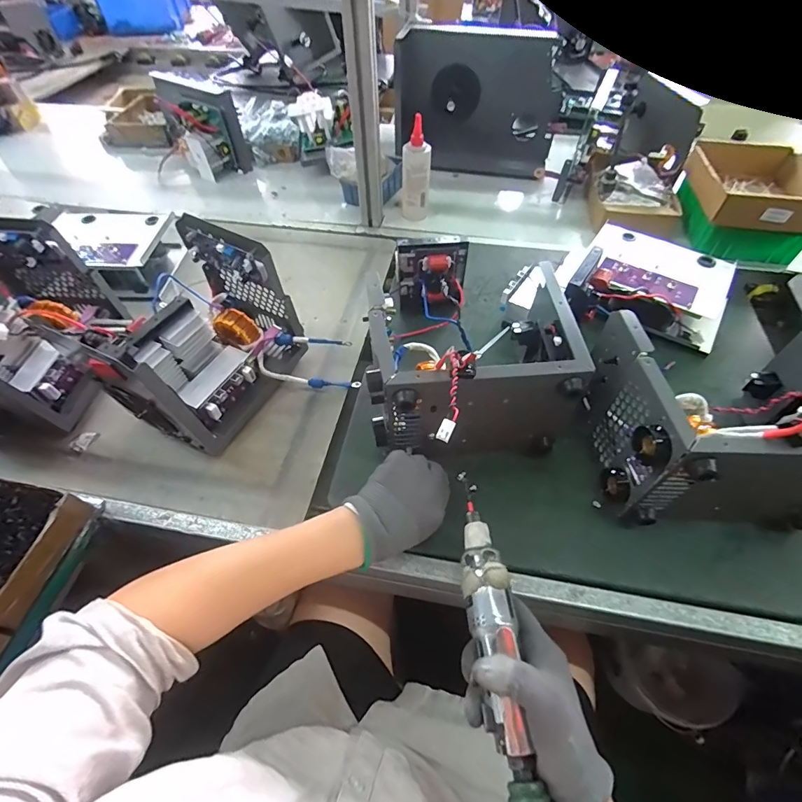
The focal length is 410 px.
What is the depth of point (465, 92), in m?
0.877
